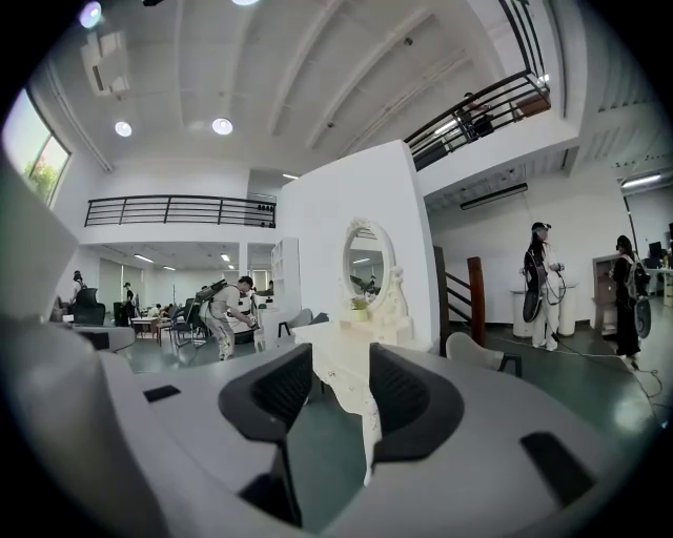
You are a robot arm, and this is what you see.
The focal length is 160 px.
> Find the distance between the table at pixel (347, 342) and the spot at (344, 150). Tell me briefly.
My estimate is 6.47 meters.
> Find the distance between the spot at (352, 207) and the spot at (444, 229). Tell me briefly.
My estimate is 2.61 meters.
> Find the distance between the spot at (304, 133) and the spot at (288, 154). Tell me briefly.
My estimate is 0.89 meters.
